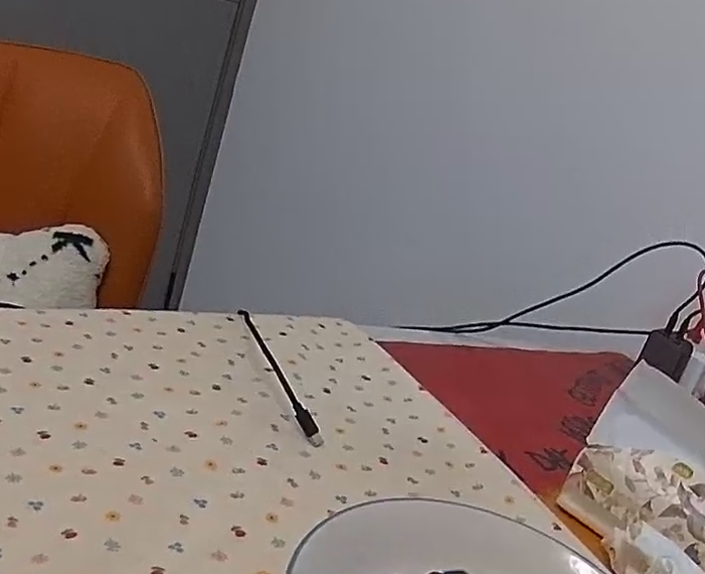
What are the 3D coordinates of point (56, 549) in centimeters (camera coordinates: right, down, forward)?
(-13.3, 11.8, 30.7)

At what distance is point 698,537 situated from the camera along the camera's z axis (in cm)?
44.6

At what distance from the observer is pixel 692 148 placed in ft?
3.054

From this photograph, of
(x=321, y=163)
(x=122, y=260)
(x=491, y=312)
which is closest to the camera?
(x=122, y=260)

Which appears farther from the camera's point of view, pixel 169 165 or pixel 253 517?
pixel 169 165

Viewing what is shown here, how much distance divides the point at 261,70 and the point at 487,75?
71.3cm

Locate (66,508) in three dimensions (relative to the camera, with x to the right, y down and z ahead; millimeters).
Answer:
(-139, 107, 336)

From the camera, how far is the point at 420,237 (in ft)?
4.373

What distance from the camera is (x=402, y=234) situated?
4.489 ft

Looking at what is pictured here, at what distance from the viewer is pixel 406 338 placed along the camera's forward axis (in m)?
0.718

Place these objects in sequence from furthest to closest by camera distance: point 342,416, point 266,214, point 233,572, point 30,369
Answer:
point 266,214 → point 342,416 → point 30,369 → point 233,572

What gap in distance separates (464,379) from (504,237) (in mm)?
558

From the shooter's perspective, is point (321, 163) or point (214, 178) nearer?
point (321, 163)

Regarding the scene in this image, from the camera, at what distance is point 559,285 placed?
109.9 centimetres

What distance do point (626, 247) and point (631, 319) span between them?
0.330 ft

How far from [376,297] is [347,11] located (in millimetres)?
616

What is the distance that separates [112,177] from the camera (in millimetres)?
856

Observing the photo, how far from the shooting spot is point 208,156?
1918 mm

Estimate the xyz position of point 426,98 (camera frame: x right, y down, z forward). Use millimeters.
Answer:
(142, -344, 1336)

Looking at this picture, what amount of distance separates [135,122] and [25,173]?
15.5 cm

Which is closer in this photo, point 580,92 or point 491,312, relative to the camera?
point 580,92

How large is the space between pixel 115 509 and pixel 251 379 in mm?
195

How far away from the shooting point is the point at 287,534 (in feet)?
1.243
